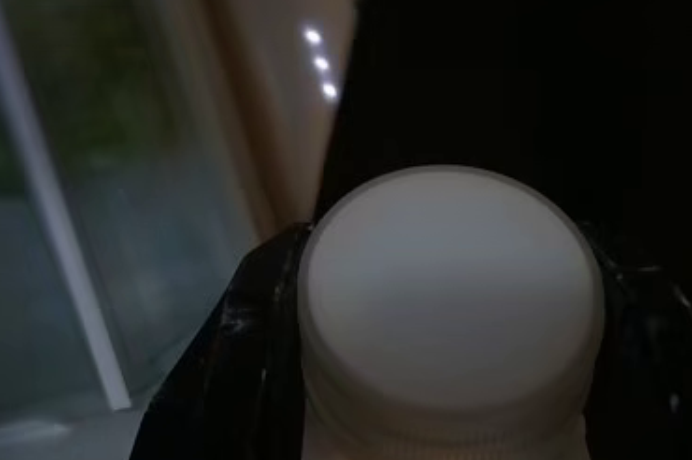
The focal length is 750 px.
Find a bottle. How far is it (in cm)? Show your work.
Pixel: (451, 307)
Opposite edges: (305, 386), (585, 388)
Size in the image = √((585 − 305)² + (388 − 386)²) = 280 px
True size ≈ 3.1 cm
Depth = focal length × true size ÷ size in the image = 750 × 3.1 ÷ 280 = 8.3 cm
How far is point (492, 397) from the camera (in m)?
0.07
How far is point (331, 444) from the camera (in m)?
0.09
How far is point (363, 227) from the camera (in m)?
0.09
